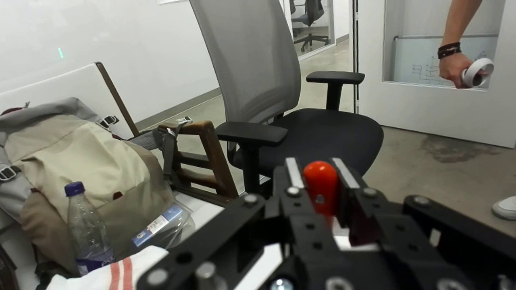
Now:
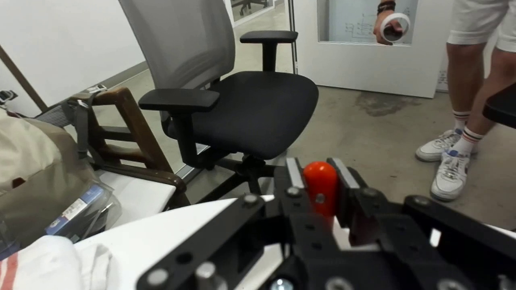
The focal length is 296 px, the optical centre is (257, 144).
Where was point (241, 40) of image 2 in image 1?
[307, 79]
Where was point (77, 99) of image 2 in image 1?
[166, 127]
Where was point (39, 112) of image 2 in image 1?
[132, 135]
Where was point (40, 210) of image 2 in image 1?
[130, 222]
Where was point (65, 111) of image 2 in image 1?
[155, 137]
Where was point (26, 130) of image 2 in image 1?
[125, 151]
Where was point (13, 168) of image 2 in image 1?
[115, 182]
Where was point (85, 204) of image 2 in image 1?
[167, 221]
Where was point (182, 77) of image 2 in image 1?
[251, 111]
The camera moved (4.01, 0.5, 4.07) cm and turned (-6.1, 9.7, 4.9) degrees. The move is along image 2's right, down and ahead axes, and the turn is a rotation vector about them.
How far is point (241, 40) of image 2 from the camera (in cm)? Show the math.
Same point in image 1: (307, 79)
Lens distortion: small
Without the rotation = (307, 79) rotated by (6.1, -9.7, -4.9) degrees = (250, 44)
Parallax in x = 250 - 241 = 9 px, too small to triangulate
Depth ≈ 119.9 cm
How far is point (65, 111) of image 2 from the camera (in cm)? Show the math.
Same point in image 1: (155, 137)
Lens distortion: small
Without the rotation = (155, 137) rotated by (6.1, -9.7, -4.9) degrees = (92, 115)
Parallax in x = 92 - 65 = 27 px
Pixels from centre = 92 - 257 = -165 px
Depth = (focal length × move right - pixels from centre × move ahead) / parallax = (296 × 4.01 - (-165) × 4.07) / 27 = (1186.96 - (-671.55)) / 27 = 1858.51 / 27 = 68.8 cm
